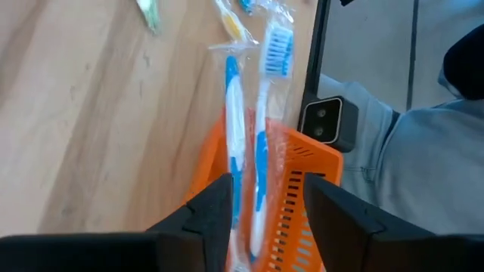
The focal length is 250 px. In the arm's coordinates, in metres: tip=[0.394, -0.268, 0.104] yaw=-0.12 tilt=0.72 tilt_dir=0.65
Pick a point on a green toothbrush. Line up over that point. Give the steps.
Green toothbrush: pixel (152, 23)
Where the gripper would land: (190, 177)
Gap right in the picture ≈ -0.033 m
Gap up in the picture ≈ 0.119 m
Picture right, in the arm's axes = (cos(yaw), sin(yaw)) = (cos(-0.12), sin(-0.12)) = (0.993, -0.120)
Picture up, in the arm's axes = (-sin(yaw), cos(yaw)) = (0.120, 0.993)
Move = gap right × picture right + gap up × picture up = -0.033 × (0.993, -0.120) + 0.119 × (0.120, 0.993) = (-0.018, 0.122) m
New position = tip + move = (0.394, -0.268) + (-0.018, 0.122) = (0.376, -0.146) m
Length of the move = √((-0.018)² + 0.122²) = 0.123 m
Lined up before the move (within 0.02 m)? 0.123 ≥ 0.02, so no
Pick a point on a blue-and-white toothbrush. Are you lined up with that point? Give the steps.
Blue-and-white toothbrush: pixel (234, 94)
Where the gripper would land: (190, 177)
Gap right in the picture ≈ 0.001 m
Gap up in the picture ≈ 0.048 m
Picture right, in the arm's axes = (cos(yaw), sin(yaw)) = (cos(-0.12), sin(-0.12)) = (0.993, -0.120)
Picture up, in the arm's axes = (-sin(yaw), cos(yaw)) = (0.120, 0.993)
Move = gap right × picture right + gap up × picture up = 0.001 × (0.993, -0.120) + 0.048 × (0.120, 0.993) = (0.007, 0.048) m
New position = tip + move = (0.394, -0.268) + (0.007, 0.048) = (0.401, -0.220) m
Length of the move = √(0.007² + 0.048²) = 0.049 m
Lined up (within 0.02 m)? 0.049 ≥ 0.02, so no
